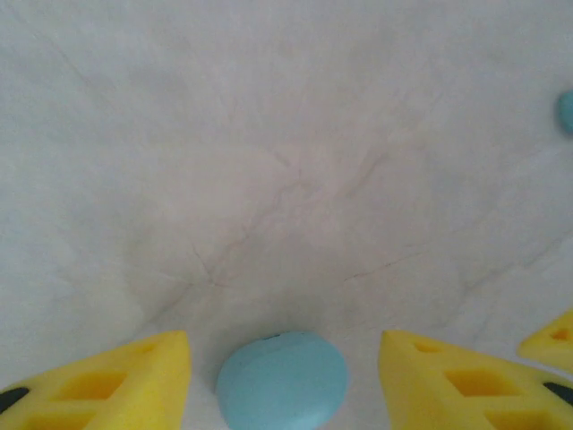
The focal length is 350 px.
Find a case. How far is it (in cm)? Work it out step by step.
Position in the image: (282, 383)
Endpoints: (217, 380), (348, 380)
Span in the image = 348 - 217 = 131 px
Physical span ≈ 6.0 cm
Distance = focal length × physical span / span in the image = 350 × 6.0 / 131 = 16.0 cm
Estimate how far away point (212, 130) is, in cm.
16.3
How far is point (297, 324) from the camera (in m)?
0.181
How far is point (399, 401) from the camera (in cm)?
7.8
